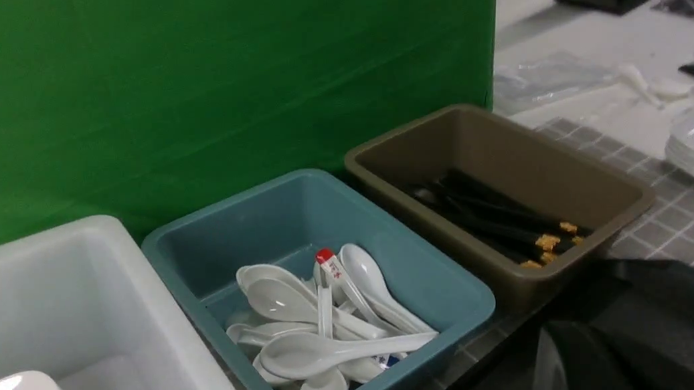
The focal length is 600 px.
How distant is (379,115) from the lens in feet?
2.44

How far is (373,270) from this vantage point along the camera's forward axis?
2.115ft

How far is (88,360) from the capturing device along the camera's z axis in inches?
23.37

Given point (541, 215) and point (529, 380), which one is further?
point (541, 215)

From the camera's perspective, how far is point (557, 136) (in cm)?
94.7

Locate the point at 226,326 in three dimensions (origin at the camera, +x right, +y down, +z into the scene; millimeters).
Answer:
(-122, 134, 616)

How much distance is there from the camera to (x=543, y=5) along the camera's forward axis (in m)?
1.42

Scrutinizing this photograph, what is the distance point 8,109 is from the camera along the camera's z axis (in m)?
0.49

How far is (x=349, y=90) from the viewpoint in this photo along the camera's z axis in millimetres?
694

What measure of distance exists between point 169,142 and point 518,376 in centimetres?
40.1

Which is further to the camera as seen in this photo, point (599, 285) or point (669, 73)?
point (669, 73)

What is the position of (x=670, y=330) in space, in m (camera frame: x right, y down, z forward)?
(0.325, 0.137, 0.602)

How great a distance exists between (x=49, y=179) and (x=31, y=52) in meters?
0.12

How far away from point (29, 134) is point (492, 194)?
546 millimetres

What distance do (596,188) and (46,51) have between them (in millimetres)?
588

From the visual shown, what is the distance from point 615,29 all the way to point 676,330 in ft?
2.85

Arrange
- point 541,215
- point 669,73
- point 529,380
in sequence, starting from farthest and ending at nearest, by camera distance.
point 669,73 > point 541,215 > point 529,380

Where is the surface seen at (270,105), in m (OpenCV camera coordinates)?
(-0.080, -0.095, 0.640)

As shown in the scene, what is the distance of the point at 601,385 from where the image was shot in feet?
0.30

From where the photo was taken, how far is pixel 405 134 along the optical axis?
2.496 ft

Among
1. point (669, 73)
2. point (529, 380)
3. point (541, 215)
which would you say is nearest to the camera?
point (529, 380)

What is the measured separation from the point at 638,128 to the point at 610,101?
0.10 m

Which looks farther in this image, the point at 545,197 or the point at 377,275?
the point at 545,197
